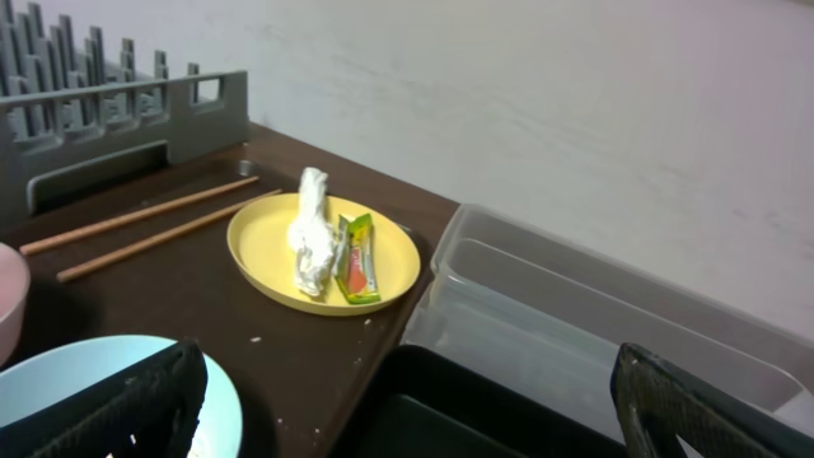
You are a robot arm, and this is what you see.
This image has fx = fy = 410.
From the fingertips, the distance to the blue bowl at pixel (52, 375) comes to 207mm.
Distance from the fingertips to the round pale-yellow plate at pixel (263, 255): 317mm.
